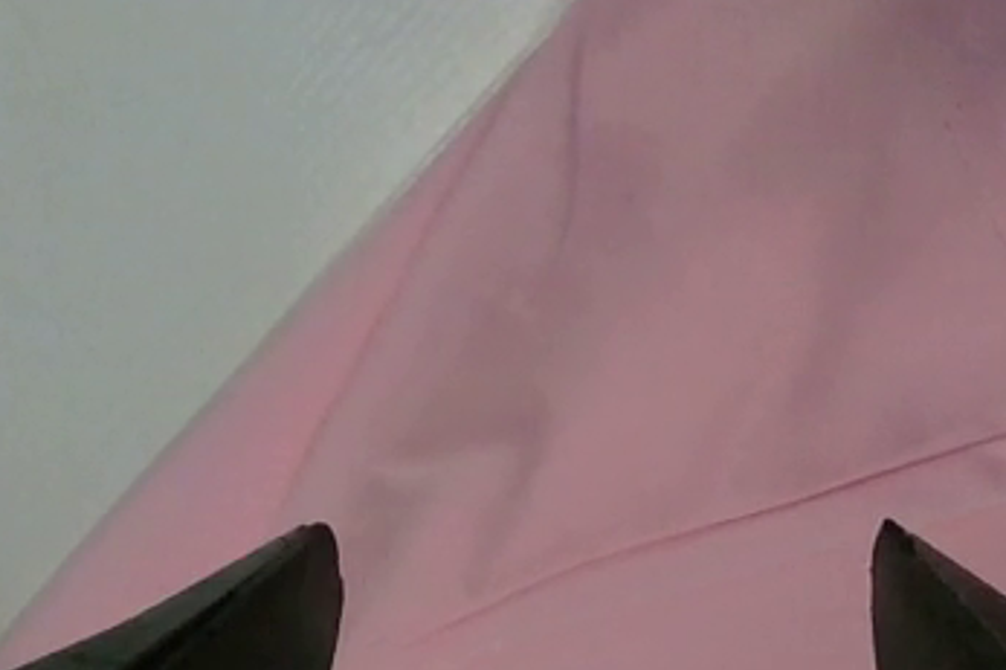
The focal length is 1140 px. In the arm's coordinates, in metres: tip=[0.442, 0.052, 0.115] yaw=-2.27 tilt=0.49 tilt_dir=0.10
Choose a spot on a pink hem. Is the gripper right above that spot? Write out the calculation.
Pink hem: at (850, 247)
Going straight down, the gripper lands at: (794, 266)
Error right in the picture ≈ 0.011 m
Error up in the picture ≈ 0.005 m
Picture right, in the arm's axes = (cos(yaw), sin(yaw)) = (cos(-2.27), sin(-2.27)) = (-0.644, -0.765)
Picture up, in the arm's axes = (-sin(yaw), cos(yaw)) = (0.765, -0.644)
Move = error right * picture right + error up * picture up = 0.011 * (-0.644, -0.765) + 0.005 * (0.765, -0.644) = (-0.003, -0.012) m
New position = tip + move = (0.442, 0.052) + (-0.003, -0.012) = (0.439, 0.040) m
Length of the move = sqrt((-0.003)^2 + (-0.012)^2) = 0.012 m
Lined up (within 0.02 m)? 0.012 < 0.02, so yes
